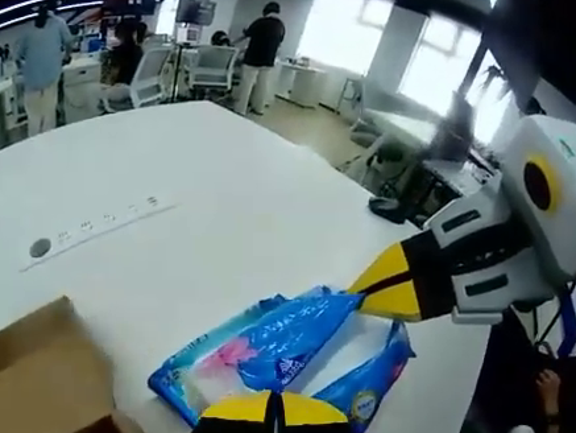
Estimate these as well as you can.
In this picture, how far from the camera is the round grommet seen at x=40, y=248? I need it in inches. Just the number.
11.7
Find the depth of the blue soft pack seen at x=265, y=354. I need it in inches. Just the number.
5.1
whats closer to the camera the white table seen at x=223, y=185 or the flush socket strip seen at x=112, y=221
flush socket strip
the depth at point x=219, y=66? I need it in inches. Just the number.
103.7
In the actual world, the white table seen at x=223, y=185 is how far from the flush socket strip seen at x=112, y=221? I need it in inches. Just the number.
8.9
